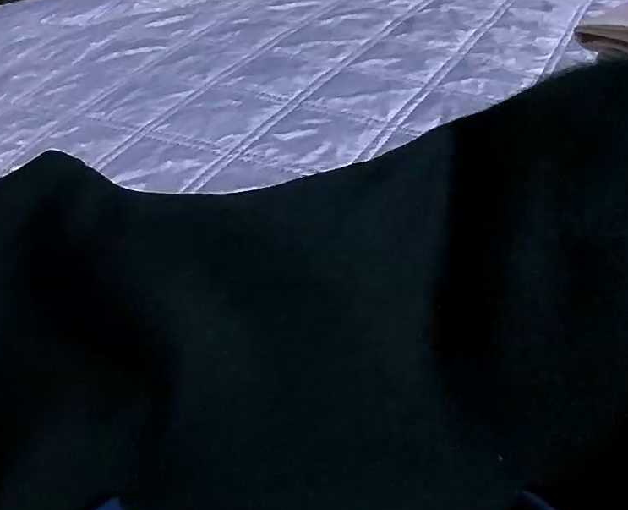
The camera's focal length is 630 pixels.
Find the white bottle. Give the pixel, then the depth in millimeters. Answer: This photo doesn't show any white bottle.
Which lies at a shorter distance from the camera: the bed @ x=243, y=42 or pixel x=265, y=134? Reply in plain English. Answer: When the bed @ x=243, y=42 and pixel x=265, y=134 are compared by distance to the camera, the closer is pixel x=265, y=134.
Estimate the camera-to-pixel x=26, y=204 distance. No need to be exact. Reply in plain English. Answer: Pixel x=26, y=204 is at a depth of 199mm.
